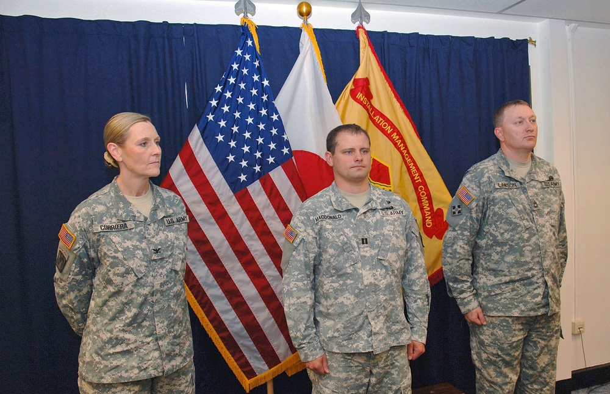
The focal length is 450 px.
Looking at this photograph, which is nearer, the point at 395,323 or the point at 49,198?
the point at 395,323

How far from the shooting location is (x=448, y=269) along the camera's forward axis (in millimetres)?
2387

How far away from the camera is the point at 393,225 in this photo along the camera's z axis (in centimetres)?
193

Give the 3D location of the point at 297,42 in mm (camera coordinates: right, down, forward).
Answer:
(-43, -953, 2777)

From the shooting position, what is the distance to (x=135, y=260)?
5.59 ft

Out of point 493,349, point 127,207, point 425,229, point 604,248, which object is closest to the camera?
point 127,207

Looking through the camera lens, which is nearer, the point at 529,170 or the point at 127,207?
the point at 127,207

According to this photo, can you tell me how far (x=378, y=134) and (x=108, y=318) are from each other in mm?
1783

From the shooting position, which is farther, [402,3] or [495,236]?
[402,3]

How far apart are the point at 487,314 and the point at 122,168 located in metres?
1.90

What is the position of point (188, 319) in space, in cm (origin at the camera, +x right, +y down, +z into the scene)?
(-49, 52, 190)

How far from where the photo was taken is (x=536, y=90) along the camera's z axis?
10.9 ft

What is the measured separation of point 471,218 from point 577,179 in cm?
153

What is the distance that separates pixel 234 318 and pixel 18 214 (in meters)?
1.26

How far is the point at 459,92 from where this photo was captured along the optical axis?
310 centimetres

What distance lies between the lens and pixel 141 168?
5.78 ft

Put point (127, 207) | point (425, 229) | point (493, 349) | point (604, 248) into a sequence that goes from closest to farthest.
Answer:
point (127, 207) < point (493, 349) < point (425, 229) < point (604, 248)

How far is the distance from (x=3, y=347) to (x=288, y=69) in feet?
7.18

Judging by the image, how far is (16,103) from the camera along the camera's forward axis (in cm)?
234

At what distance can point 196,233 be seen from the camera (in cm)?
229

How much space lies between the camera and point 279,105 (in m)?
2.57

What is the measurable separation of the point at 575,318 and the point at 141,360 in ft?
10.1

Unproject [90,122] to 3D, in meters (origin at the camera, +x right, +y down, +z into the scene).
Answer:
(-1.17, -0.41, 2.45)
